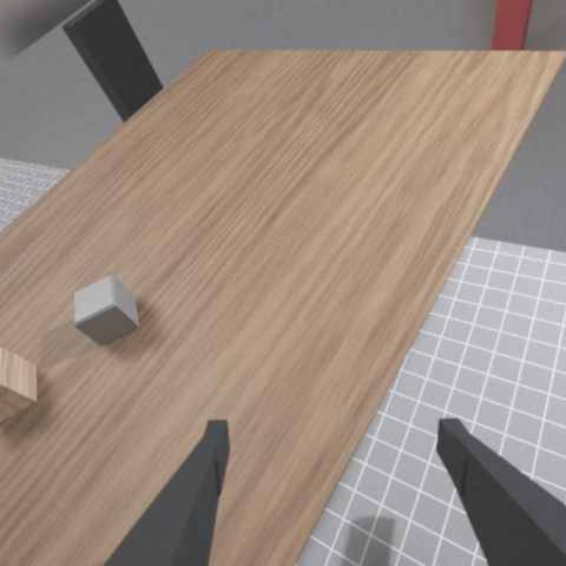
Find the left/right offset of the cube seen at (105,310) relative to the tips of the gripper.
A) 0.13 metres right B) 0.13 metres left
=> B) 0.13 metres left
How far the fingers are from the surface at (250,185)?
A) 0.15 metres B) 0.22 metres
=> B) 0.22 metres
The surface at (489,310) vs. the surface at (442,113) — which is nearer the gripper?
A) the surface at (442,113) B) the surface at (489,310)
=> B) the surface at (489,310)
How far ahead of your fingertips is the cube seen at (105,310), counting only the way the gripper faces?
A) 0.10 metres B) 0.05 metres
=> A) 0.10 metres
